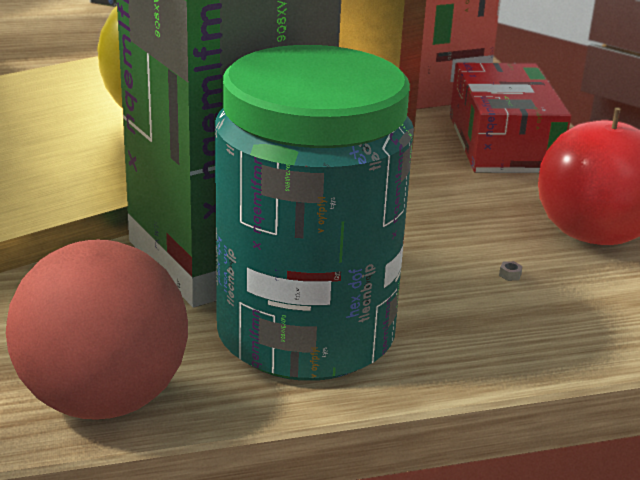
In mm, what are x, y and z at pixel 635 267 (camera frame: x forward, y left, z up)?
(529, -154, -13)

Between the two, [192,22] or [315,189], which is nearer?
[315,189]

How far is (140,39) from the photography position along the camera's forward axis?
45.8cm

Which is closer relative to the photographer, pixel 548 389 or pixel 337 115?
pixel 337 115

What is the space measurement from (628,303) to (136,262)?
9.28 inches

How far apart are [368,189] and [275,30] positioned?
88 millimetres

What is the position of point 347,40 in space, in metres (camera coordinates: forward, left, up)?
(0.633, -0.016, 0.116)

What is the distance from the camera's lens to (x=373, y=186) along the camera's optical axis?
1.302ft

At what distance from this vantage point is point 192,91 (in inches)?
16.99

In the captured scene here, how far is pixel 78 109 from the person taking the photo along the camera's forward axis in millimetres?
629

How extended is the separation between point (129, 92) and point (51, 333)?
146 mm

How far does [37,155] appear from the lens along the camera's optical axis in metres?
0.574

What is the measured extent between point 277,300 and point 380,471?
0.082 meters

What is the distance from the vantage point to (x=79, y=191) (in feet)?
1.772

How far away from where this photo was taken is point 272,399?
428 mm

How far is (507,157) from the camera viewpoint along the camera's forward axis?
61.0 centimetres
